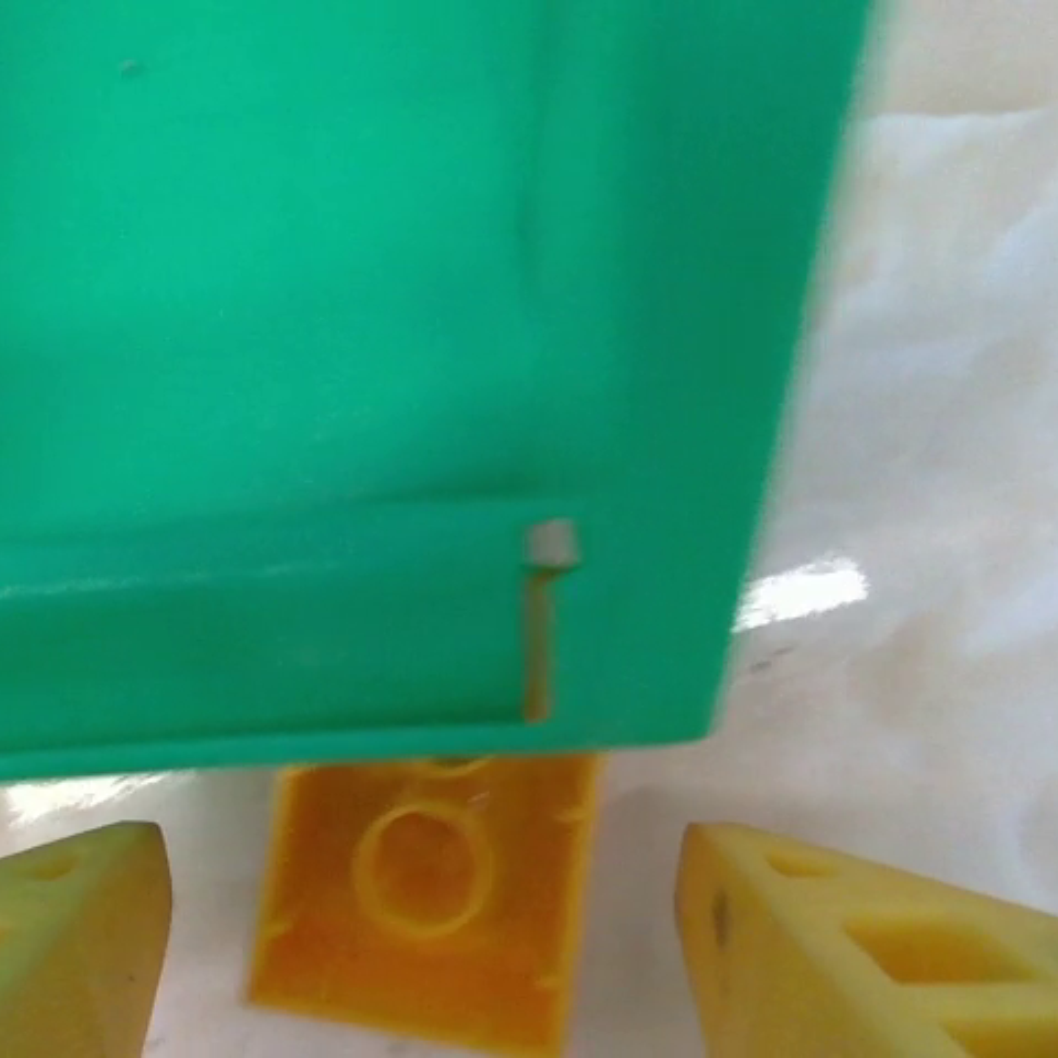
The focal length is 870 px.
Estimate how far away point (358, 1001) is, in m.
0.09
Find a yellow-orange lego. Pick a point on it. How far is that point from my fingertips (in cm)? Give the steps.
Where the fingertips would meet: pixel (424, 866), depth ≈ 9.3 cm
Yellow-orange lego: pixel (419, 893), depth ≈ 8.8 cm
Forward = object depth − fingertip depth = 8.8 − 9.3 = -0.5 cm
Right of the fingertips ≈ -0.1 cm
Down from the fingertips ≈ 0.1 cm
Total distance = √(forward² + right² + down²) = √((-0.5)² + (-0.1)² + 0.1²) = 0.5 cm
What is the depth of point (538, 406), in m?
0.11
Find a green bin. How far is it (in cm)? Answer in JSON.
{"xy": [221, 331], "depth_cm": 11.2}
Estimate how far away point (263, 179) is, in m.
0.11
